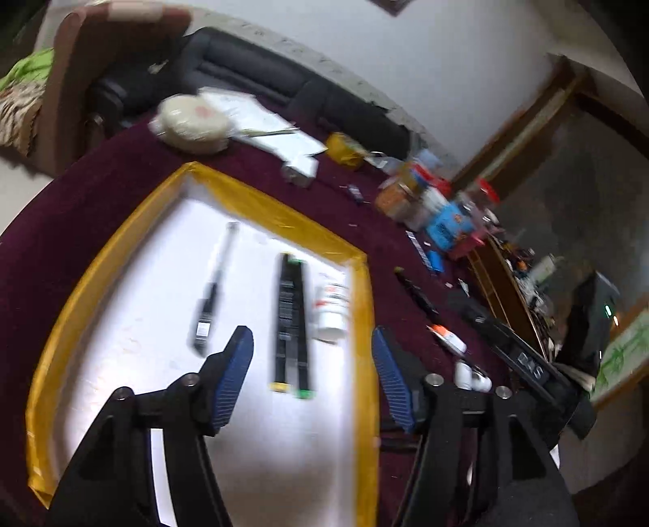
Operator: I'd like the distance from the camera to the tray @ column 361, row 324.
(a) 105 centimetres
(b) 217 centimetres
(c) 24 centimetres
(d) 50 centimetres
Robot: c
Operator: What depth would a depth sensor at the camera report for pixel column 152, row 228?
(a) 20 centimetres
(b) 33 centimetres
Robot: a
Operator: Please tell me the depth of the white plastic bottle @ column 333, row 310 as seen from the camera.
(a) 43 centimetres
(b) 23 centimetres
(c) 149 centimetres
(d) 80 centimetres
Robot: b
